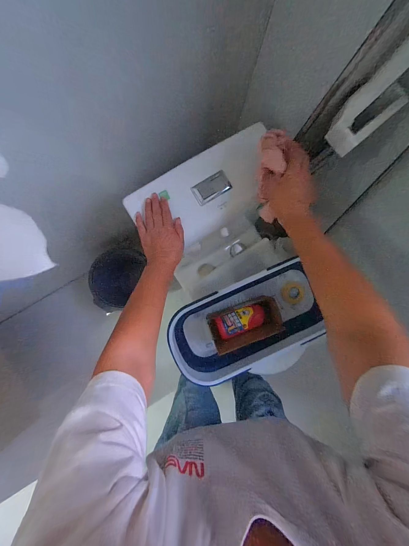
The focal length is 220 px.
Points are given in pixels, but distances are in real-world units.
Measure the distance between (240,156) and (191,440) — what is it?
0.75 m

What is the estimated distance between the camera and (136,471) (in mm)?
198

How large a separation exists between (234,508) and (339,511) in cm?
9.1

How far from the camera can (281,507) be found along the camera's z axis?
198mm

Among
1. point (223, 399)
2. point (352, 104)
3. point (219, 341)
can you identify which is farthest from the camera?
point (223, 399)

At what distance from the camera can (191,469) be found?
0.26 m

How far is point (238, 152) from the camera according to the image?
69.7 cm

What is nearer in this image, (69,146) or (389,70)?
(389,70)

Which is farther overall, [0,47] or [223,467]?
[0,47]

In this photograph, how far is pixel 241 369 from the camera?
2.205 feet

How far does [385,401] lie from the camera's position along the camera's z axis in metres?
0.21

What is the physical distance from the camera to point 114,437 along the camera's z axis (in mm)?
205

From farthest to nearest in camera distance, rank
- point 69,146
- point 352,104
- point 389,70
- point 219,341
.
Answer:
point 219,341
point 69,146
point 352,104
point 389,70

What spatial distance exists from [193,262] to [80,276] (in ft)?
2.50

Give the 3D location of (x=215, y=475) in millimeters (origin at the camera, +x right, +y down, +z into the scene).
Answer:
(13, 235, 251)

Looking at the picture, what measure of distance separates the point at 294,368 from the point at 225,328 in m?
0.30

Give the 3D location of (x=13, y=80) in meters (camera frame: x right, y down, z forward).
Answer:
(-0.289, -0.292, 0.327)

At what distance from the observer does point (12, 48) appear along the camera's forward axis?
318mm

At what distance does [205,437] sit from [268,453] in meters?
0.09

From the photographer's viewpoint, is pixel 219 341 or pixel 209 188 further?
pixel 219 341

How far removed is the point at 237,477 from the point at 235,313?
0.52m

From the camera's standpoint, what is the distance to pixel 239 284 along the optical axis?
664 millimetres

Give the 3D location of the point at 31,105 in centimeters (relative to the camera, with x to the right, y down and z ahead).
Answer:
(-28.7, -27.8, 35.9)
